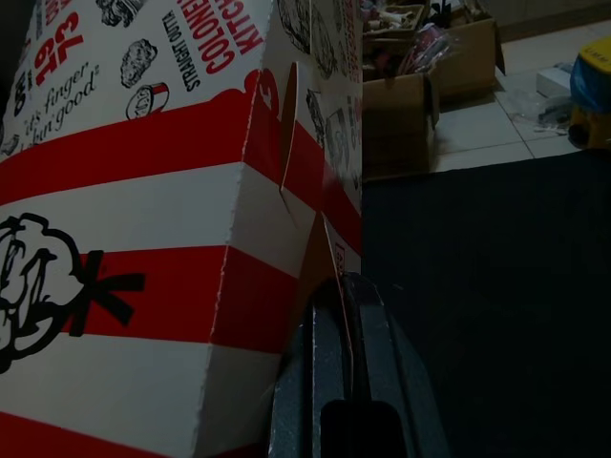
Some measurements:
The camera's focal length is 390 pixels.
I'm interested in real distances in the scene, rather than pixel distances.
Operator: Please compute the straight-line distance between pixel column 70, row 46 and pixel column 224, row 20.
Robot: ~6.5 centimetres
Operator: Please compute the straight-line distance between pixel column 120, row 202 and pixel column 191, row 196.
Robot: ~2.3 centimetres
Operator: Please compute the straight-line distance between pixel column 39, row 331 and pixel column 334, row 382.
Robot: ~7.2 centimetres
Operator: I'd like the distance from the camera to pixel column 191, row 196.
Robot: ~8.2 centimetres
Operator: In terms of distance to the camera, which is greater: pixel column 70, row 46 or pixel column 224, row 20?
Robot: Pixel column 70, row 46
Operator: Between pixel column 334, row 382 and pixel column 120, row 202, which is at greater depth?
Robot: Pixel column 120, row 202
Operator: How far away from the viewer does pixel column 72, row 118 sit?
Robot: ~11.4 centimetres
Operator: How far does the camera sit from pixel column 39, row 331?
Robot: ~9.1 centimetres
